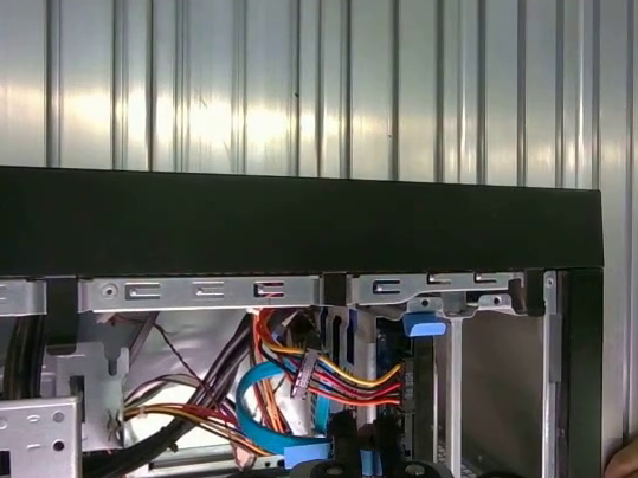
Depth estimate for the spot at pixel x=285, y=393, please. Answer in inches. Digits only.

13.2

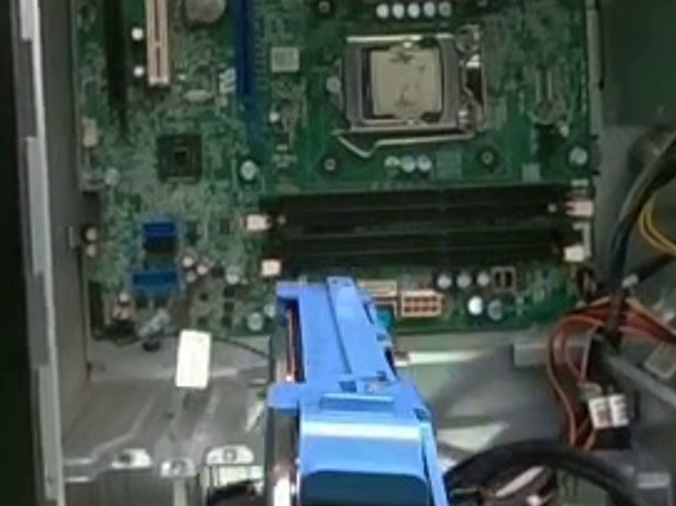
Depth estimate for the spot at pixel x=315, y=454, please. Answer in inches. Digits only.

5.5

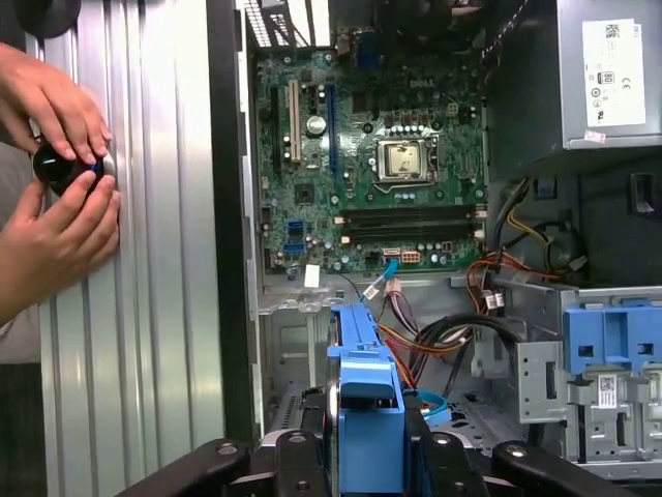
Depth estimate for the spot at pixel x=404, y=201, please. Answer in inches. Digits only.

17.5

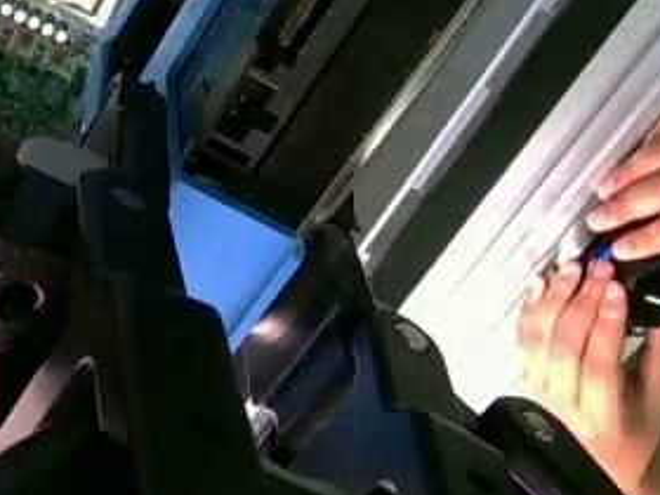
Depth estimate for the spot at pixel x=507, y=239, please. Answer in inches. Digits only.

23.0

